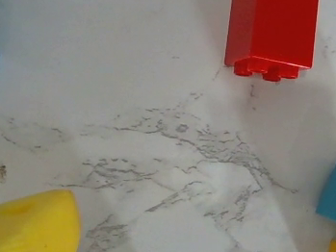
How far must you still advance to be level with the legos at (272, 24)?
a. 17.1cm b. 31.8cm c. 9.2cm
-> c.
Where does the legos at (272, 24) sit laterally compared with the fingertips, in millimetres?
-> 20mm to the right
